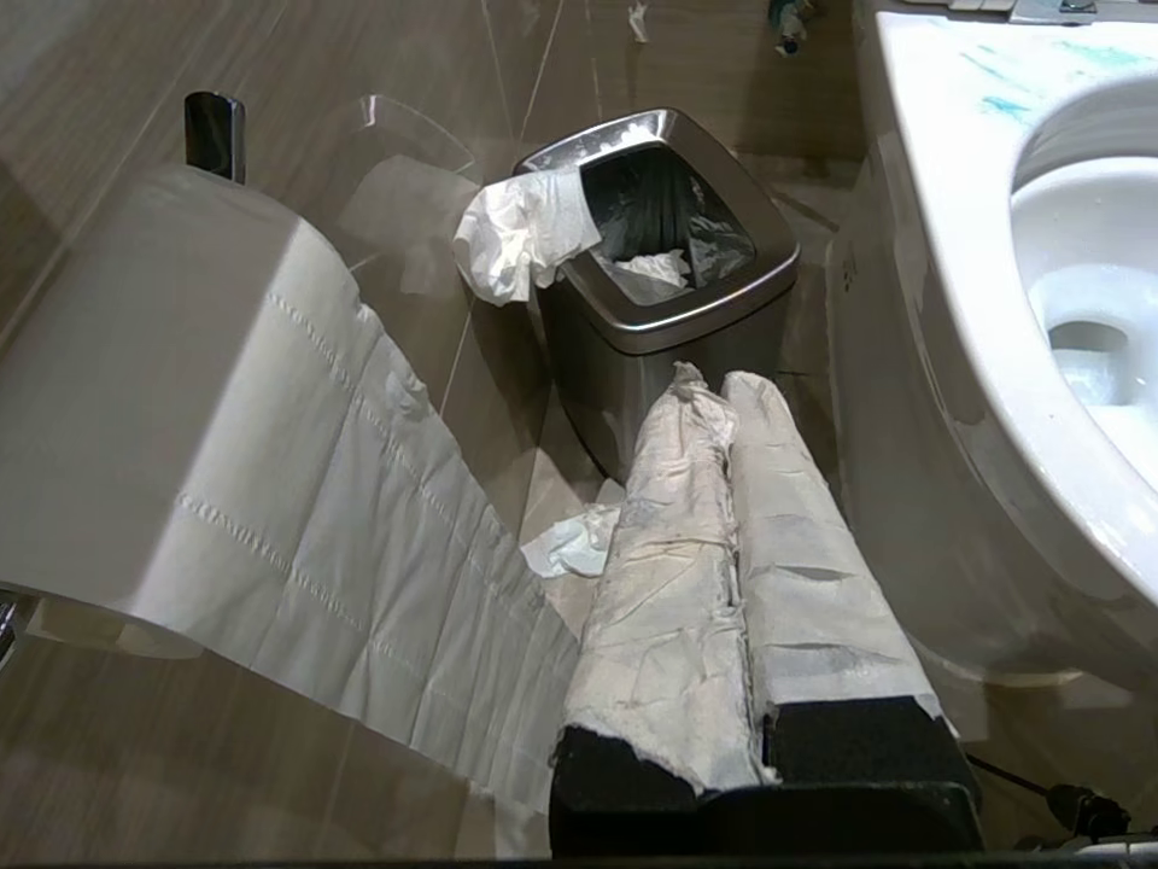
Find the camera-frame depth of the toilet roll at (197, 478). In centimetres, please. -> Its depth is about 16.1 centimetres.
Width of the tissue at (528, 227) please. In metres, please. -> Just about 0.106 metres.
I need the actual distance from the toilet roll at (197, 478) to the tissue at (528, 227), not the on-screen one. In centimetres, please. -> roughly 48.1 centimetres
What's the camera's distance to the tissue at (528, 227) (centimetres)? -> Maybe 60.7 centimetres.
